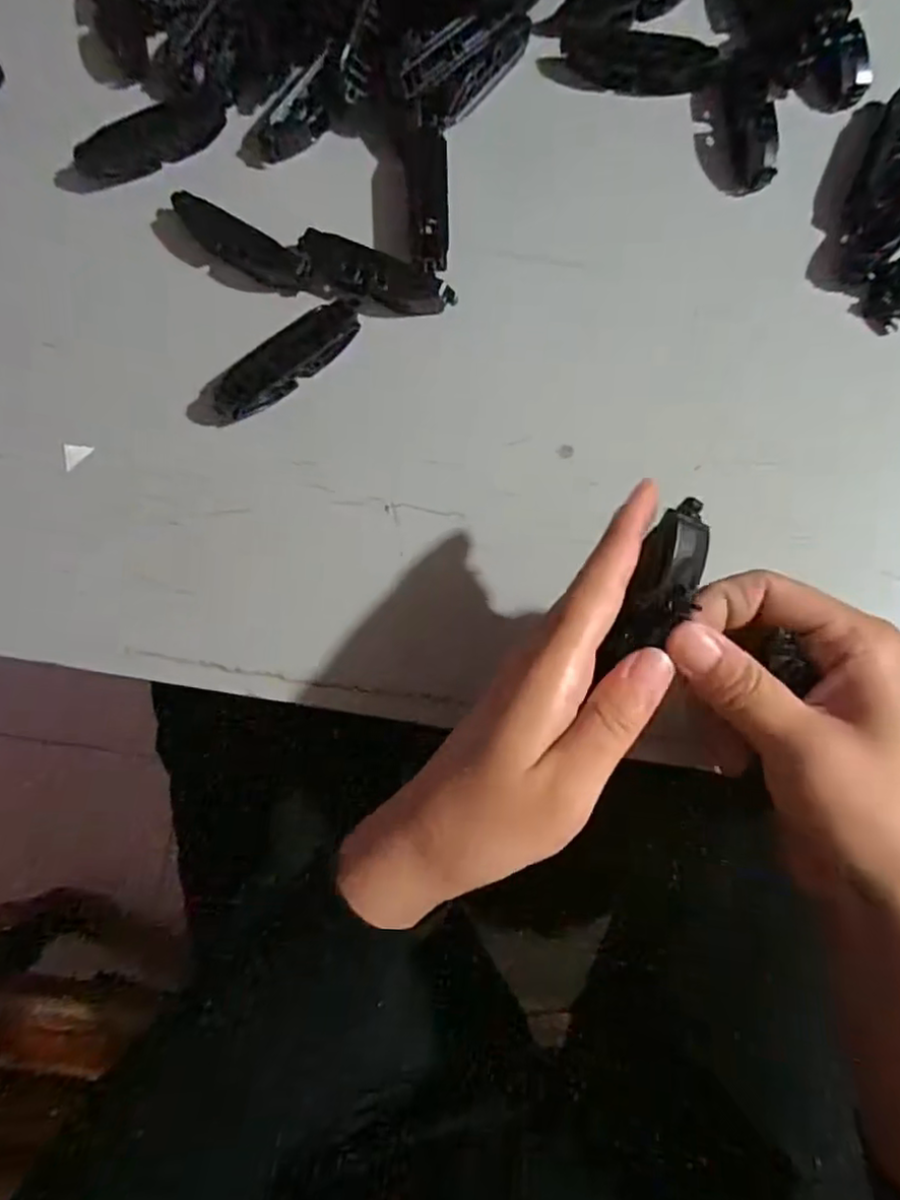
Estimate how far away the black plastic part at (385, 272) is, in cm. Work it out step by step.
Opposite edges: (297, 245), (455, 304)
Physical span ~ 8.1 cm
Span in the image = sqrt((455 - 297)**2 + (304 - 245)**2) = 169 px
Focal length ~ 650 px
Depth = focal length * physical span / span in the image = 650 * 8.1 / 169 = 31.2 cm
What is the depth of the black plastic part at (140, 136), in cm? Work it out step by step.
Opposite edges: (75, 170), (226, 108)
Physical span ~ 7.9 cm
Span in the image = sqrt((226 - 75)**2 + (170 - 108)**2) = 163 px
Depth = focal length * physical span / span in the image = 650 * 7.9 / 163 = 31.5 cm
